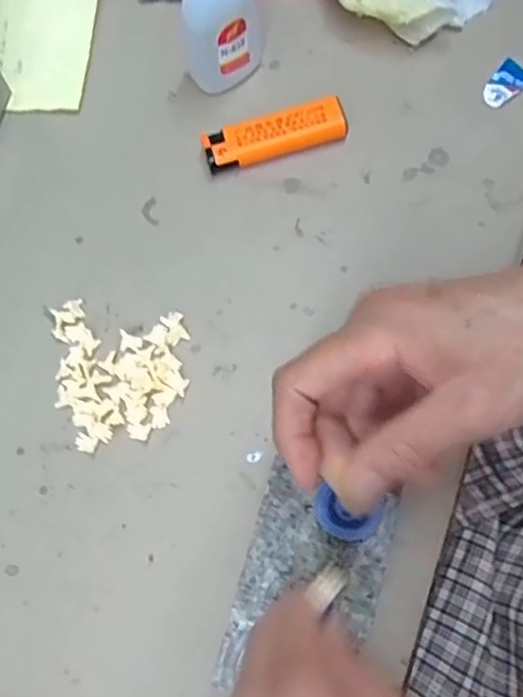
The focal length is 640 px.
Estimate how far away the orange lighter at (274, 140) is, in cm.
36.4
